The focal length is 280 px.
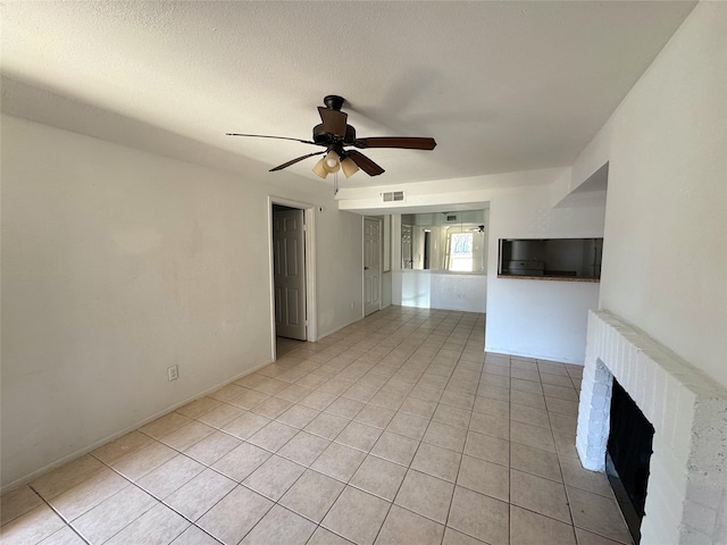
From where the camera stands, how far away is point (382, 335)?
4.50m

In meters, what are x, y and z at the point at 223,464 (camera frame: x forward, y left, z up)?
(1.86, 0.92, -1.26)

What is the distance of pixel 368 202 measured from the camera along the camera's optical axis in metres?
4.26

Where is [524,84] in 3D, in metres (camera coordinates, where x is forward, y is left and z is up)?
(1.48, -0.84, 0.98)

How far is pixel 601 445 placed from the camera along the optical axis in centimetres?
179

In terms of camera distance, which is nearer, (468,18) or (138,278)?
(468,18)

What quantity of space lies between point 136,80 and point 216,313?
1983mm

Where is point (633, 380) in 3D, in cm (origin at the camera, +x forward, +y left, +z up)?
(120, -114, -46)

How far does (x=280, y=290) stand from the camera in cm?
442

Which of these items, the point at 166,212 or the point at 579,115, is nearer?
the point at 579,115

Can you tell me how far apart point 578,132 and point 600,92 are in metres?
0.60

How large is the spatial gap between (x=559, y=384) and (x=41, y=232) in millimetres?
4385

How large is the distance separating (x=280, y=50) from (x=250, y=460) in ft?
7.69

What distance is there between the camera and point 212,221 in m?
2.73

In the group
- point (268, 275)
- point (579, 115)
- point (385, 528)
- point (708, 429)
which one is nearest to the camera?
point (708, 429)

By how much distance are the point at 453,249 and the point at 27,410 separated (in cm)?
622

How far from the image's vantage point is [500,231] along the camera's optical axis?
142 inches

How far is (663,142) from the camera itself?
114 cm

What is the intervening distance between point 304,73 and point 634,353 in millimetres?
1920

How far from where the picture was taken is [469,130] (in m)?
2.05

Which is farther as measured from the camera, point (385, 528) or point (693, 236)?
point (385, 528)

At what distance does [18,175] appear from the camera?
1.64 metres

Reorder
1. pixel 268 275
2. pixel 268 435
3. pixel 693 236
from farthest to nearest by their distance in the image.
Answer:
1. pixel 268 275
2. pixel 268 435
3. pixel 693 236
